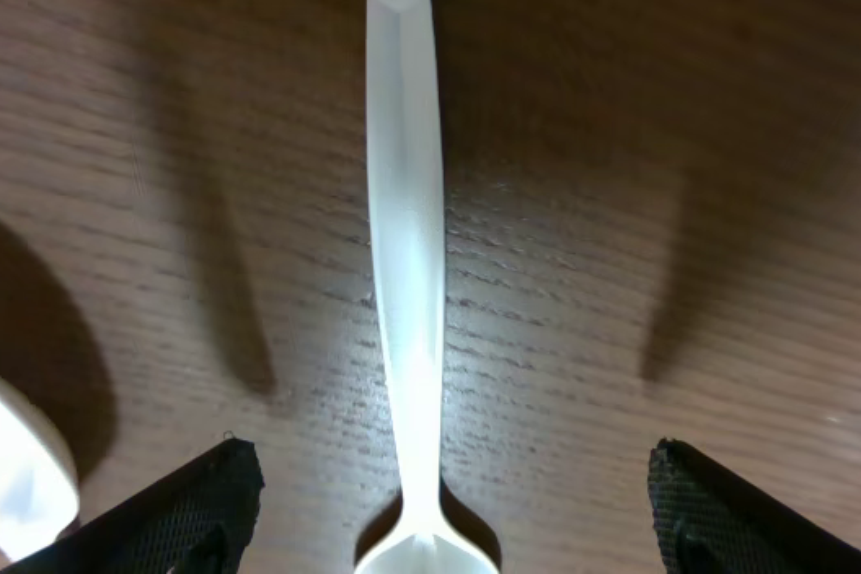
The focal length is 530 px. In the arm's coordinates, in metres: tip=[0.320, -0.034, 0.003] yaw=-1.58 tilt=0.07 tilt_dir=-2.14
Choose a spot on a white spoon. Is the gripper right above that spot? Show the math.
White spoon: pixel (421, 548)
Spot straight below the gripper: (440, 418)
Offset right in the picture: about -0.005 m
Offset up in the picture: about -0.042 m
Picture right, in the arm's axes = (cos(yaw), sin(yaw)) = (cos(-1.58), sin(-1.58)) = (-0.009, -1.000)
Picture up, in the arm's axes = (-sin(yaw), cos(yaw)) = (1.000, -0.009)
Move = offset right * picture right + offset up * picture up = -0.005 * (-0.009, -1.000) + (-0.042) * (1.000, -0.009) = (-0.042, 0.005) m
Target = tip + move = (0.320, -0.034) + (-0.042, 0.005) = (0.278, -0.029) m
Length of the move = sqrt((-0.042)^2 + 0.005^2) = 0.042 m
Lined up (within 0.02 m)? 0.042 >= 0.02, so no
